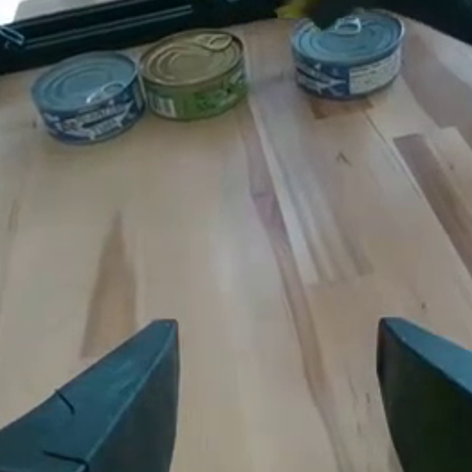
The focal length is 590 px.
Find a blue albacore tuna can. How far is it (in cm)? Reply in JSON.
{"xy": [85, 94], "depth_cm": 44.6}
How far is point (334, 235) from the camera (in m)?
0.348
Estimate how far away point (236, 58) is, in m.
0.451
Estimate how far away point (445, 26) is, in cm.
33.7
